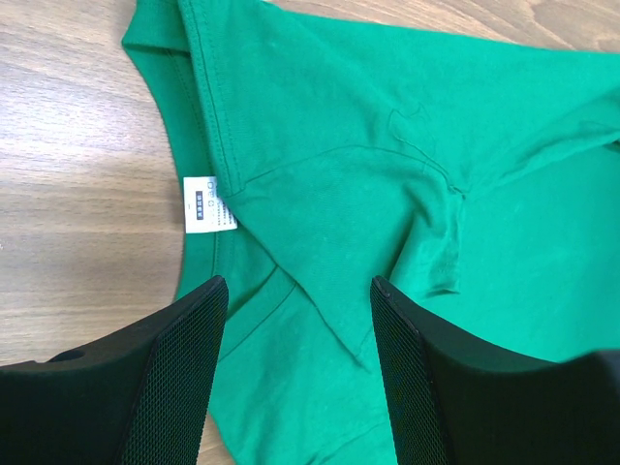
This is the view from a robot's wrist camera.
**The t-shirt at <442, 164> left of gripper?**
No.

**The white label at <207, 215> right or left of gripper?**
Left.

